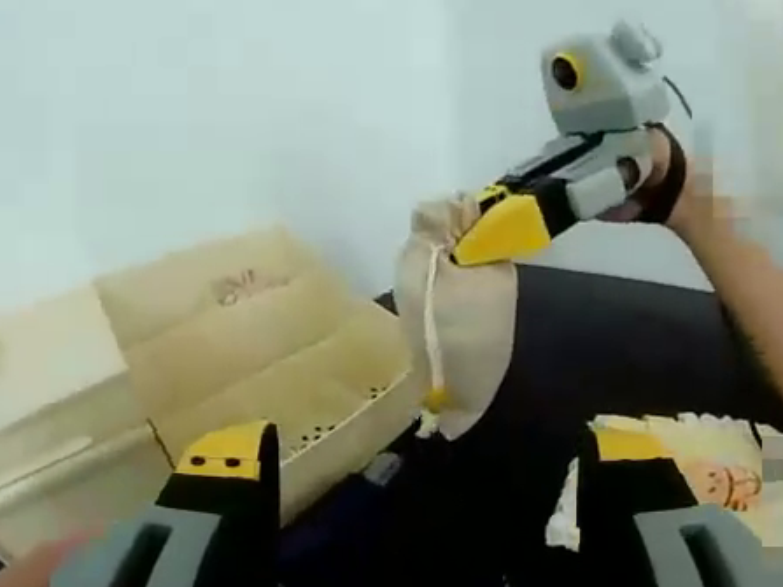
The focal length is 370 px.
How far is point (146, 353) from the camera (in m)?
0.213
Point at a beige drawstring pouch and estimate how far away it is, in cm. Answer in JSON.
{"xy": [456, 311], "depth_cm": 17.8}
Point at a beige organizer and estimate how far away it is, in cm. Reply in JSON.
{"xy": [156, 340], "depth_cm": 22.1}
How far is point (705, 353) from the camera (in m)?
0.311
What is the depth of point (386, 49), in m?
0.491
